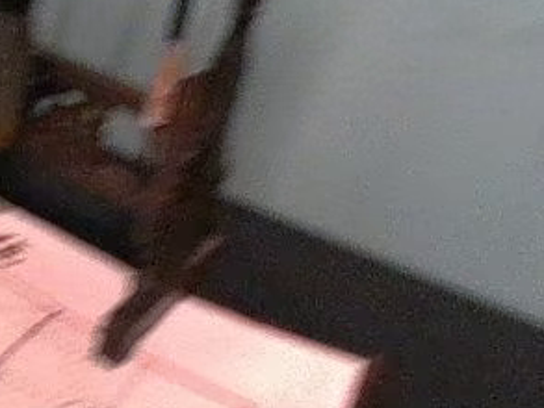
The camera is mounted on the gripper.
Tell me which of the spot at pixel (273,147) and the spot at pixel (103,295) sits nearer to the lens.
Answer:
The spot at pixel (103,295)
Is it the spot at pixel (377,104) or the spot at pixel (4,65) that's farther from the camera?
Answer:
The spot at pixel (377,104)
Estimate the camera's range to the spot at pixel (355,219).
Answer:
0.457 metres
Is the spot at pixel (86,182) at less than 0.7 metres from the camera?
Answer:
Yep
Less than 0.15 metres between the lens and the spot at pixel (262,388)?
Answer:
Nope
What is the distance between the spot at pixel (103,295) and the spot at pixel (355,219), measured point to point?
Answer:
0.173 metres
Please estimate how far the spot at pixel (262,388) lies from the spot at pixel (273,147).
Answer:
0.169 metres
